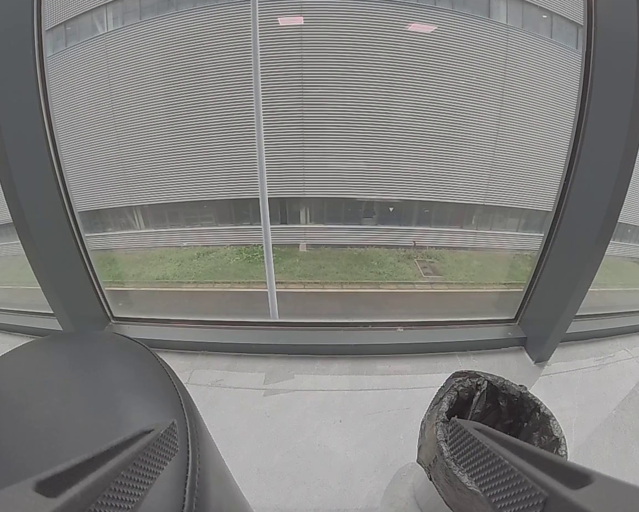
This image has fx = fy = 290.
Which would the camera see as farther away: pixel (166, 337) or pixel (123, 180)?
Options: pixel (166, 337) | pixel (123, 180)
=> pixel (166, 337)
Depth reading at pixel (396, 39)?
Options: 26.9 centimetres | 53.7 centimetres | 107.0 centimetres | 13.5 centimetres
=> 53.7 centimetres
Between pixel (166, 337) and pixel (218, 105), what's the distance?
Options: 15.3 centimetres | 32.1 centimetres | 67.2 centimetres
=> 67.2 centimetres
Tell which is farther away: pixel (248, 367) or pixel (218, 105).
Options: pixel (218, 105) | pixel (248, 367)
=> pixel (248, 367)
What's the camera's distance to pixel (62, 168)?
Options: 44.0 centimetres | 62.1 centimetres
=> 62.1 centimetres
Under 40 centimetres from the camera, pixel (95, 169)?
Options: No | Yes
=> No
